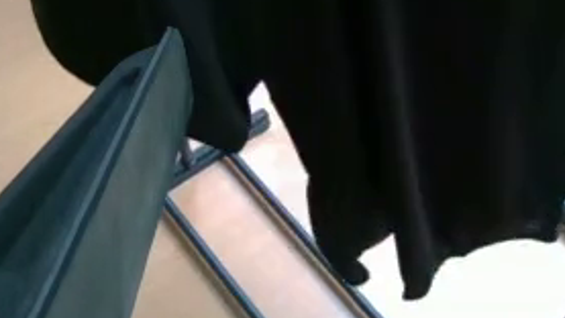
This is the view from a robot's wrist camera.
Q1. Does pixel column 45, row 107 or pixel column 313, row 310 sit farther from the camera?
A1. Pixel column 45, row 107 is further away.

Q2. How far does the camera sit from pixel column 449, row 298? In m, please.
A2. It's 1.20 metres away.

Q3. Compute the norm of the vector from pixel column 198, row 219 to pixel column 313, row 310. In m, please.
A3. About 0.28 metres apart.

